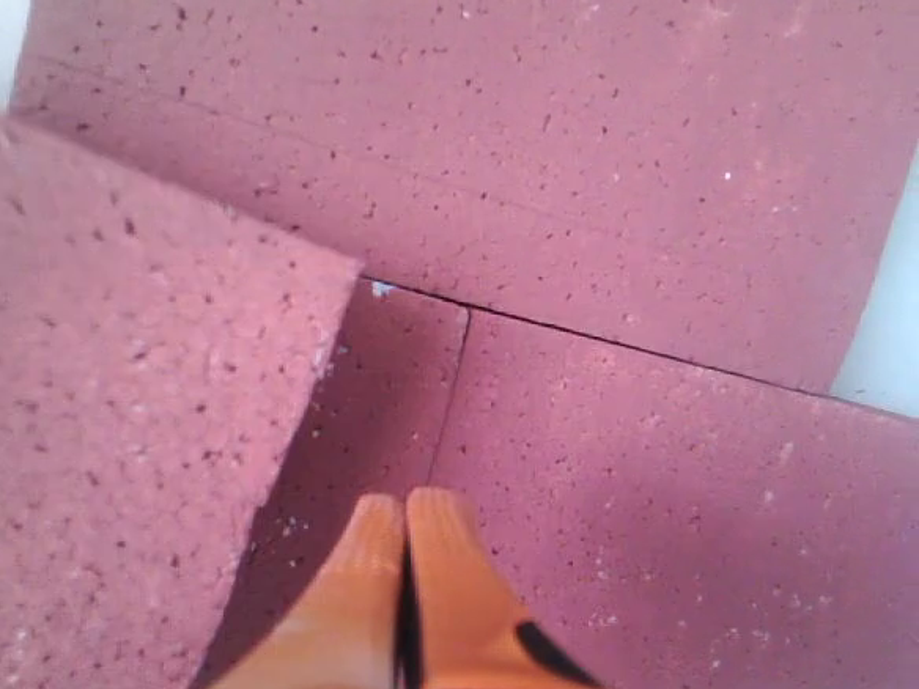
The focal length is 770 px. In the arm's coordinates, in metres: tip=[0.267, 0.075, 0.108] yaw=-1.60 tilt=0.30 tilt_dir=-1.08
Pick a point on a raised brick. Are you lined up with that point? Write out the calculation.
Raised brick: at (87, 409)
Going straight down, the gripper lands at: (327, 410)
Offset right in the image ≈ -0.049 m
Offset up in the image ≈ 0.018 m
Image right, in the arm's axes = (cos(yaw), sin(yaw)) = (cos(-1.60), sin(-1.60)) = (-0.029, -1.000)
Image up, in the arm's axes = (-sin(yaw), cos(yaw)) = (1.000, -0.029)
Move = offset right · image right + offset up · image up = -0.049 · (-0.029, -1.000) + 0.018 · (1.000, -0.029) = (0.019, 0.048) m
New position = tip + move = (0.267, 0.075) + (0.019, 0.048) = (0.286, 0.123) m
Distance to move = √(0.019² + 0.048²) = 0.052 m
Lined up (within 0.02 m)? 0.052 ≥ 0.02, so no
